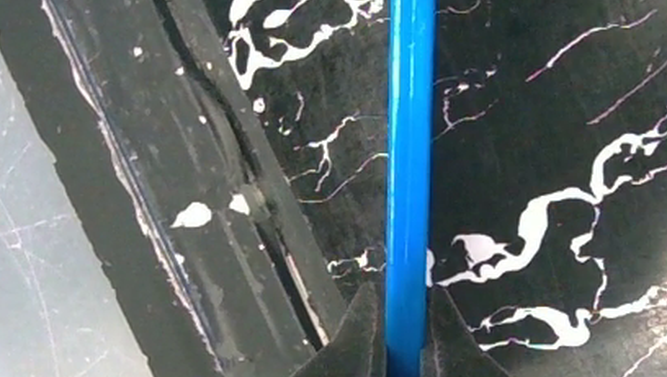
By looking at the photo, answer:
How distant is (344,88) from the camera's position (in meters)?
0.32

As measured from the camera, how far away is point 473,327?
12.29 inches

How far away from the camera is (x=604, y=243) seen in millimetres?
272

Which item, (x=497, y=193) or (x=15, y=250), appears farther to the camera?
(x=15, y=250)

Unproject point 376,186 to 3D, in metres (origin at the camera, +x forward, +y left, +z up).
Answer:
(0.324, -0.021, 0.001)

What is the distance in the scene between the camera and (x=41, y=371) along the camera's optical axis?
0.49m

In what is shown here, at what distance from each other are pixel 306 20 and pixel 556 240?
14.8 centimetres

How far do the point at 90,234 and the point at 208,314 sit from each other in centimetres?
9.2

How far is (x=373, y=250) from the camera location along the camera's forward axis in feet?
1.09

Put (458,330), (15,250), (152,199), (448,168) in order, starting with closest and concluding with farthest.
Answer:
(458,330)
(448,168)
(152,199)
(15,250)

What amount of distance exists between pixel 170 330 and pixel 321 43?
195 mm

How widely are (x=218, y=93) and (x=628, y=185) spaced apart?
20.6cm

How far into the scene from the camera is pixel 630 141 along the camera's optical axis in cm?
25.9

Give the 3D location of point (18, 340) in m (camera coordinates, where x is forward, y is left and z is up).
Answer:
(0.500, 0.210, -0.103)

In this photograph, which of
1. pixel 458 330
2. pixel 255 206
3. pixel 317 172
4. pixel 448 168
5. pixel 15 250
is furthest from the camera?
pixel 15 250

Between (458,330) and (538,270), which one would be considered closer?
(458,330)

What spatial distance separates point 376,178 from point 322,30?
71mm

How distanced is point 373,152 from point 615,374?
0.464ft

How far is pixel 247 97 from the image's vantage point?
1.156 ft

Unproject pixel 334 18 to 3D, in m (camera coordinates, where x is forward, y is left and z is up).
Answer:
(0.317, -0.001, 0.075)

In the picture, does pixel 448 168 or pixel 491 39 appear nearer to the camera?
pixel 491 39

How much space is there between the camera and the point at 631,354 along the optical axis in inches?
10.85

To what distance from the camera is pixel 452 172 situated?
0.30m
